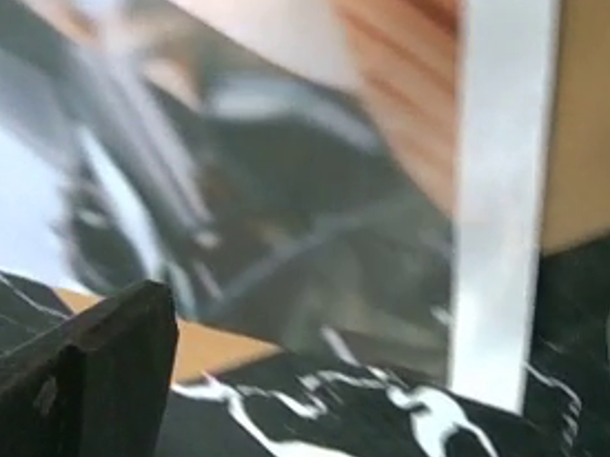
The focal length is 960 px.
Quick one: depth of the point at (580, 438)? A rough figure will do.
9in

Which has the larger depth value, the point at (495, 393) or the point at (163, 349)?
The point at (495, 393)

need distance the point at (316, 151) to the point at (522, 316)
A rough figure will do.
2in

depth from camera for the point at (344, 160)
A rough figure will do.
8in

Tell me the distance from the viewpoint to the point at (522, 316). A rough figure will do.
8in

